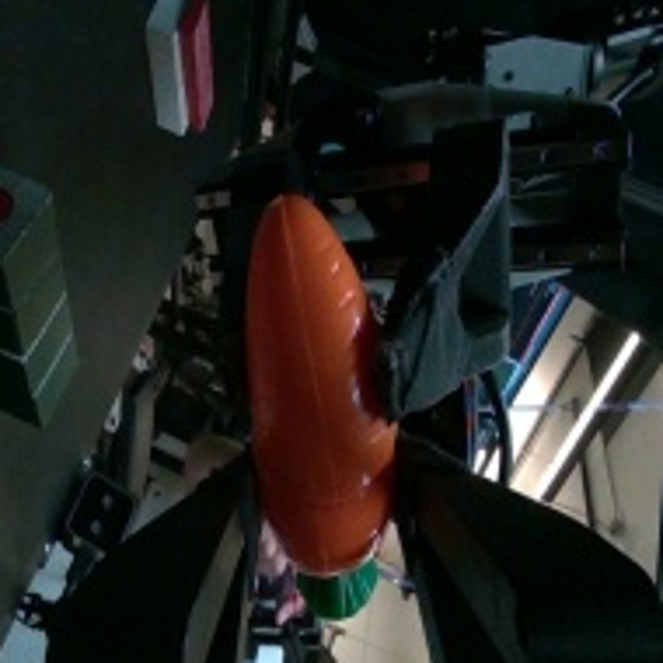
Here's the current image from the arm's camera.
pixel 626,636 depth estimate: 7.1 cm
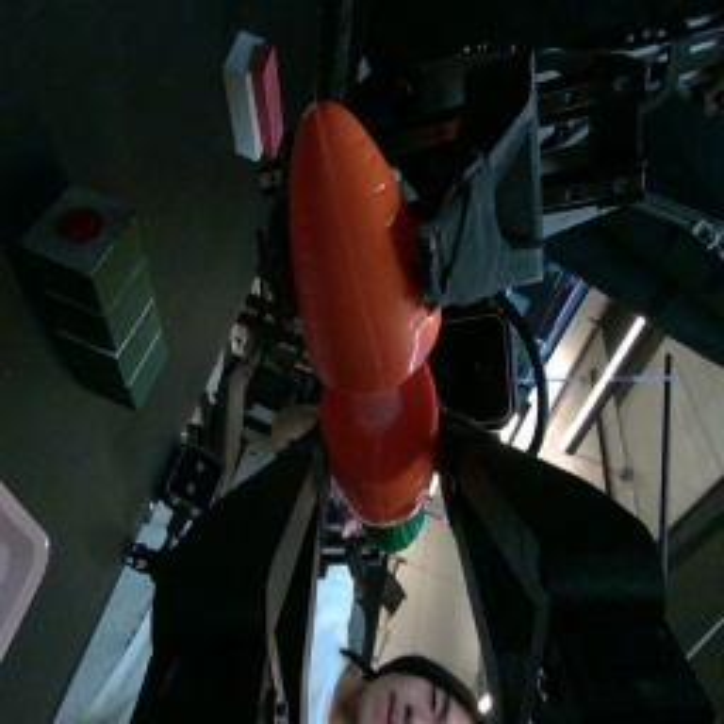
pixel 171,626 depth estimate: 7.0 cm
